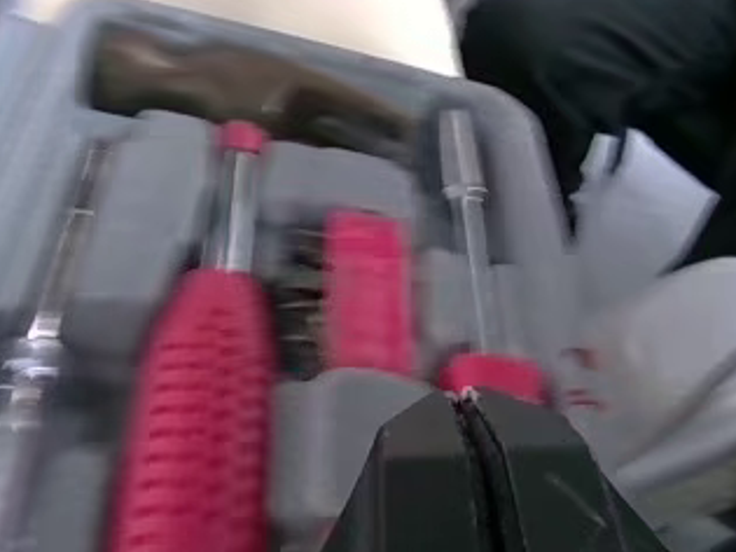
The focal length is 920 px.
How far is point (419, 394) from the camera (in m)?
0.156
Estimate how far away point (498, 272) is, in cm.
19.6
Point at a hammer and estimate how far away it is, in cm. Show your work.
Position in the image: (216, 83)
Edges: (95, 65), (415, 120)
Span in the image = √((415 − 95)² + (120 − 65)²) = 325 px
Physical span ≈ 7.6 cm
Distance from the camera = focal length × physical span / span in the image = 920 × 7.6 / 325 = 21.5 cm
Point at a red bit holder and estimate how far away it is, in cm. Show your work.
Position in the image: (365, 265)
Edges: (325, 293), (410, 293)
Span in the image = 410 − 325 = 85 px
Physical span ≈ 1.7 cm
Distance from the camera = focal length × physical span / span in the image = 920 × 1.7 / 85 = 18.4 cm
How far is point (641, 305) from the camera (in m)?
0.376
